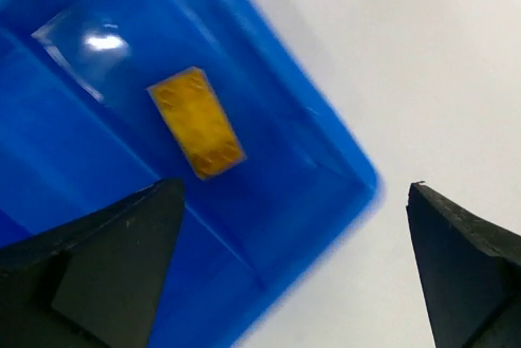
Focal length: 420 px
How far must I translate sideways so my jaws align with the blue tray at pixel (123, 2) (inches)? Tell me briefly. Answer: About 4.3 in to the left.
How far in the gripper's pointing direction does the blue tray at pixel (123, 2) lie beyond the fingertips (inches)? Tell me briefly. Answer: About 5.6 in along the axis.
